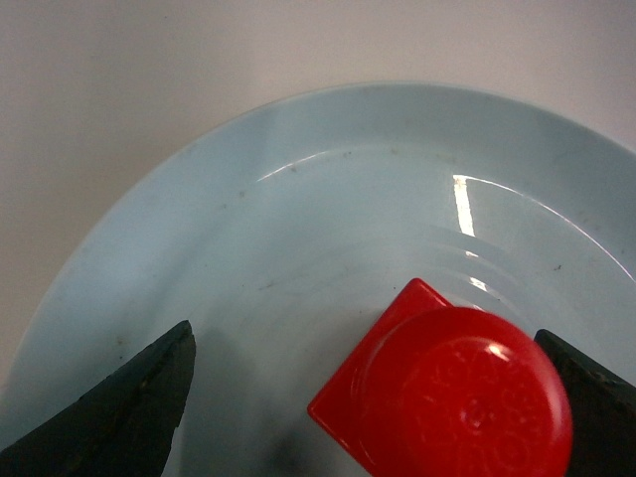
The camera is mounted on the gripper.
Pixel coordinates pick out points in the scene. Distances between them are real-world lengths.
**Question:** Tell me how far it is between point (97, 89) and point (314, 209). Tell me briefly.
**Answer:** Approximately 0.092 metres.

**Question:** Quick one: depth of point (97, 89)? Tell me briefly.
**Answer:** Close to 0.140 metres.

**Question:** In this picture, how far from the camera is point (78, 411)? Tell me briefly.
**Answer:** Looks like 0.068 metres.

